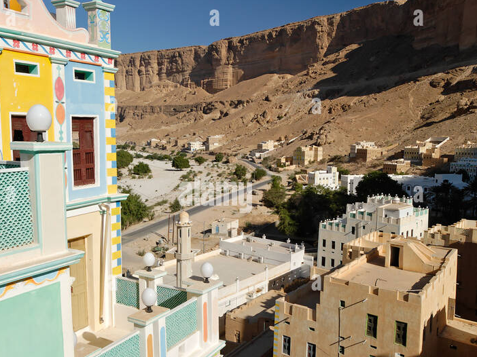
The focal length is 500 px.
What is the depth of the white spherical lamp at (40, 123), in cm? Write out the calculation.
Edges: (39, 104), (39, 141)
Physical size ≈ 32.6 cm
Size in the image = 141 - 104 = 37 px
Distance from the camera = focal length · physical size / size in the image = 500 · 32.6 / 37 = 440.5 cm
